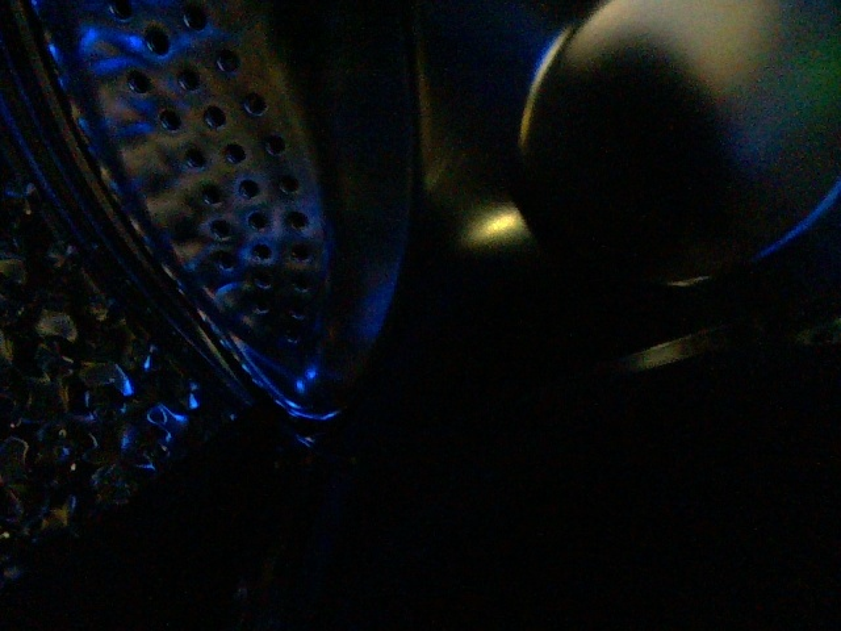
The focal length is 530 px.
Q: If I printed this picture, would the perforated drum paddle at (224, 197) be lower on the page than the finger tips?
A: No.
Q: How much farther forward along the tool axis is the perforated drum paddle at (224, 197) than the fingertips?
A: 158 mm forward.
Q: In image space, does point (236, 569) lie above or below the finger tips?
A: Below.
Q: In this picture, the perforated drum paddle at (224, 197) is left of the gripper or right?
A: Left.
